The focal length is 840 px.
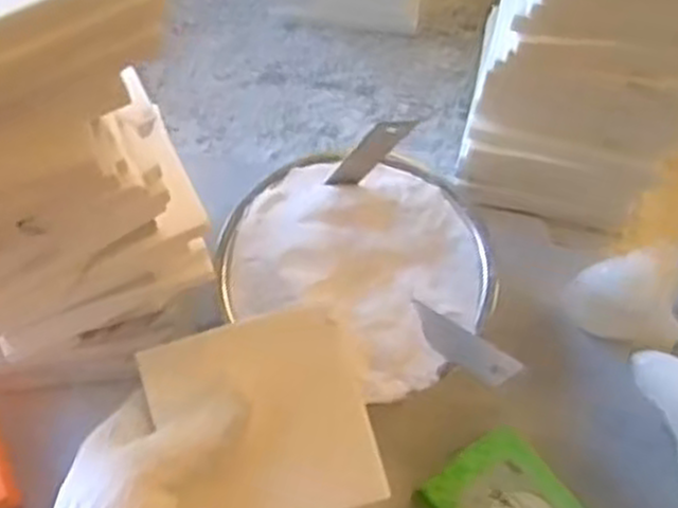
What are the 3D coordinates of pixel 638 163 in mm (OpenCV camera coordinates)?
(158, -46, 470)

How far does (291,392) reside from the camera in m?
0.40

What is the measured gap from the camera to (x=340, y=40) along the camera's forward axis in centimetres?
59.8

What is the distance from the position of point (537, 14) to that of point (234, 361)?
8.05 inches

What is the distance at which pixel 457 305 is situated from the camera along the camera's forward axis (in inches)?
18.15

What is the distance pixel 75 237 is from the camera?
317 millimetres

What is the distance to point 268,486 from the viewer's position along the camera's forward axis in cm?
39.5

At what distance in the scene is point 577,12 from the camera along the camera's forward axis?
1.236 feet

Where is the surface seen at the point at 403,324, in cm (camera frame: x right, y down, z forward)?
(3.3, 3.9, 44.8)

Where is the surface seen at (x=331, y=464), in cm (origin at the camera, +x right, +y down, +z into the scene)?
(-0.4, 10.2, 39.6)

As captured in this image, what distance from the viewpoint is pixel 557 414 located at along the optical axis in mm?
477

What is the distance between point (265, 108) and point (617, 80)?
240mm

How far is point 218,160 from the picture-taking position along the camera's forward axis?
0.56 m

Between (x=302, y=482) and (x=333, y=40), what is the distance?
32.6cm

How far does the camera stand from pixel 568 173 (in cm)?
49.4
